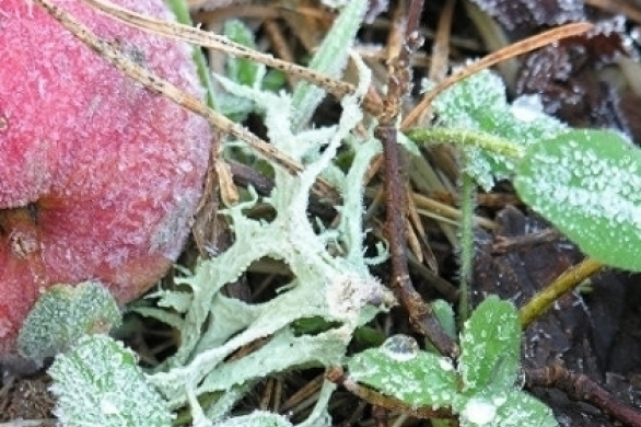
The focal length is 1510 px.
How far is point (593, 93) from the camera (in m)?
0.270
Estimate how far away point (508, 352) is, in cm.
21.8
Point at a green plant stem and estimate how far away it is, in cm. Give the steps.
Pixel: (466, 244)
Endpoints: (462, 325), (466, 171)
Size in the image = √((466 - 462)² + (325 - 171)²) = 154 px
True size ≈ 2.5 cm
Depth = focal length · true size / size in the image = 1510 · 2.5 / 154 = 24.5 cm
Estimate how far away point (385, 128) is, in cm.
23.9
